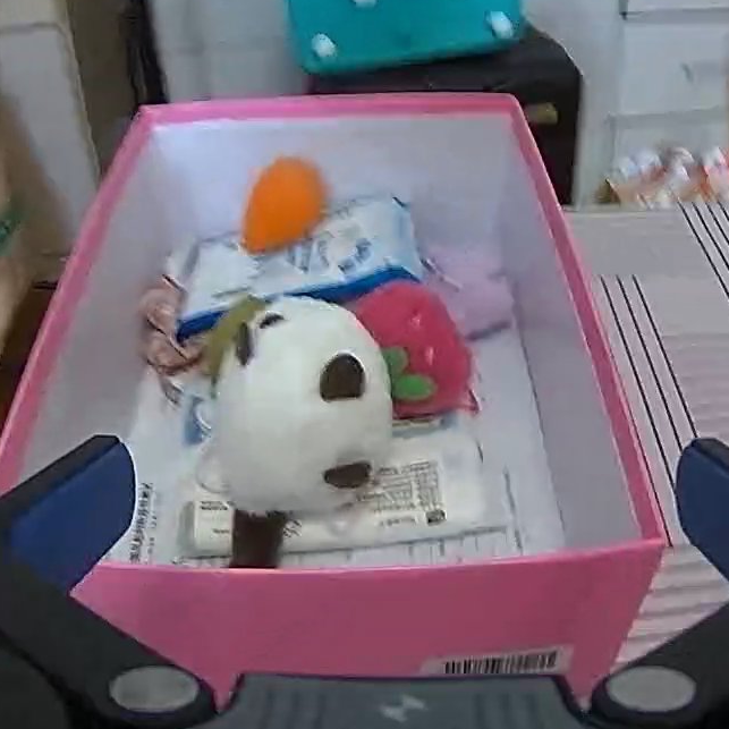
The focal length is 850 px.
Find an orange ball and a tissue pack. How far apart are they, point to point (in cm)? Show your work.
Orange ball: at (284, 201), depth ≈ 44.8 cm
Tissue pack: at (324, 263), depth ≈ 43.2 cm
Difference across the image ≈ 4.0 cm
Depth difference = 44.8 − 43.2 = 1.6 cm
Distance = √(difference across the image² + depth difference²) = √(4.0² + 1.6²) = 4.3 cm
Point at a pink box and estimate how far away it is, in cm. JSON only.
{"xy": [347, 615], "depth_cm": 22.5}
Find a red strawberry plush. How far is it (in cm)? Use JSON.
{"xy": [421, 337], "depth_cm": 36.6}
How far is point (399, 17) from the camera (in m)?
1.033
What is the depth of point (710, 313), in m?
0.474
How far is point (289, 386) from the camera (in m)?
0.301
